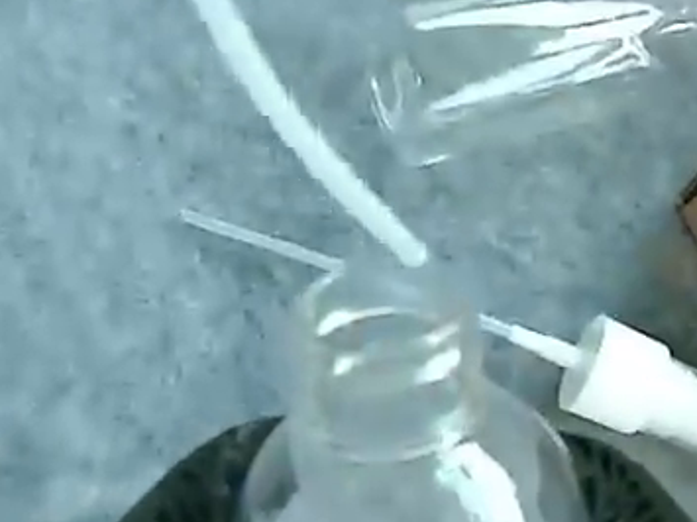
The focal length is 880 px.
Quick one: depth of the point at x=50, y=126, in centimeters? approx. 21.9 centimeters
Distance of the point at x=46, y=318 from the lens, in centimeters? approx. 20.1 centimeters
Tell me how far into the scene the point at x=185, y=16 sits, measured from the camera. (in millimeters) approx. 234 millimeters
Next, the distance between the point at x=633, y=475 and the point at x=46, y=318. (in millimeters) approx. 139 millimeters
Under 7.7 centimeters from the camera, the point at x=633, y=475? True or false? false
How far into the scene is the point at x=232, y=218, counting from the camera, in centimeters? approx. 21.3 centimeters
